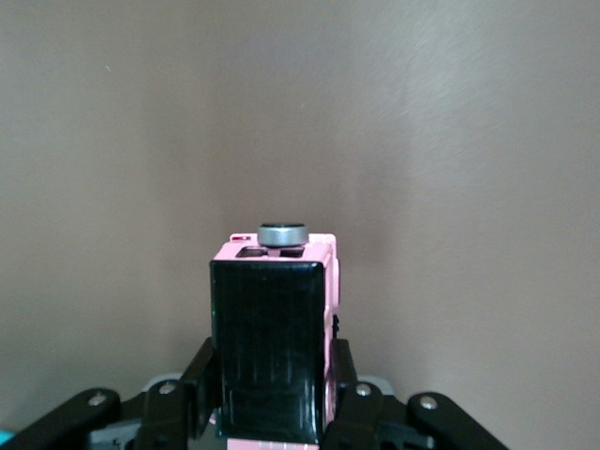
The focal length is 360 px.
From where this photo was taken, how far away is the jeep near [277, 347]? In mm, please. About 141 mm.
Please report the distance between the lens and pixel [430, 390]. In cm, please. 19.5 cm, roughly.
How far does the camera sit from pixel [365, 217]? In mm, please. Maybe 193 mm.
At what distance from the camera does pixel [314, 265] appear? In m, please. Looks like 0.137 m.
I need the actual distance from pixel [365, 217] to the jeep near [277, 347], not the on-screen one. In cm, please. roughly 8.5 cm
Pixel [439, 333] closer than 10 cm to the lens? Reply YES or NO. NO
